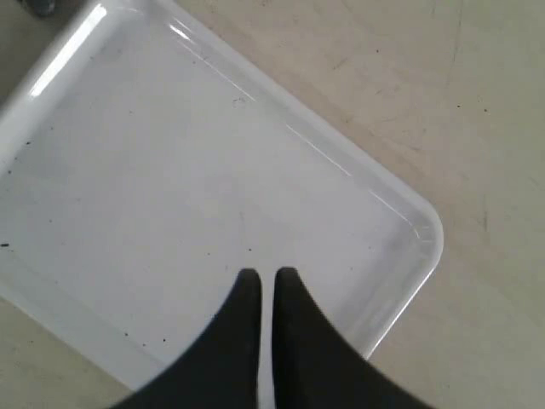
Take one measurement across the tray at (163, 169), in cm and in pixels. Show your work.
Physical size ≈ 20.0 cm
Edge pixels: (88, 356), (291, 96)
Apparent size = √((291 − 88)² + (356 − 96)²) = 330 px
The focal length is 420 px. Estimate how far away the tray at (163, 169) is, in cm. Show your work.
Distance = focal length × physical size / apparent size = 420 × 20.0 / 330 = 25.5 cm
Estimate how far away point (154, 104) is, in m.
0.255
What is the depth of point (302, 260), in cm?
26.1
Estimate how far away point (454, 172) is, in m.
0.264
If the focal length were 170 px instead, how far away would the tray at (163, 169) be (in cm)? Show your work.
Distance = focal length × physical size / apparent size = 170 × 20.0 / 330 = 10.3 cm
